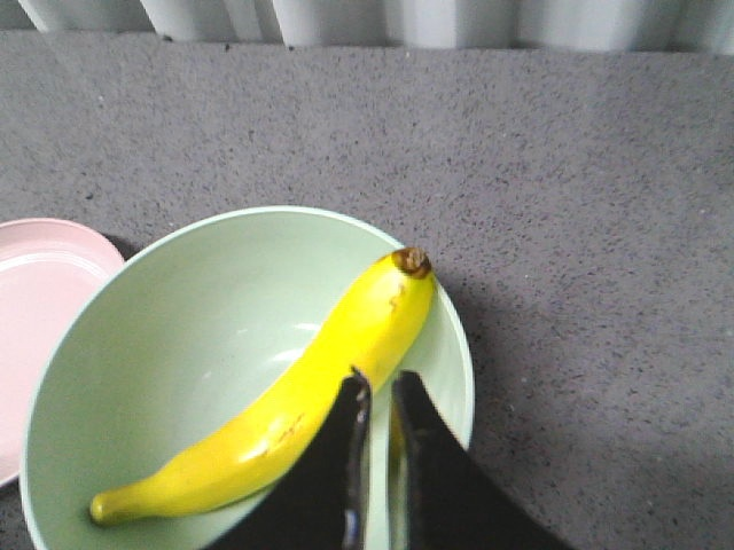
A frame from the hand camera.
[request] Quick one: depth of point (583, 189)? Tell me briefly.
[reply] In camera coordinates, point (583, 189) has a depth of 39.6 centimetres.
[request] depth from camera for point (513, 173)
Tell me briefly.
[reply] The depth at point (513, 173) is 41.3 centimetres.
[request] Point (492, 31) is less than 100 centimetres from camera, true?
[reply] yes
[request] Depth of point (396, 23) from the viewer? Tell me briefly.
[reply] Measured from the camera, point (396, 23) is 51.8 centimetres away.
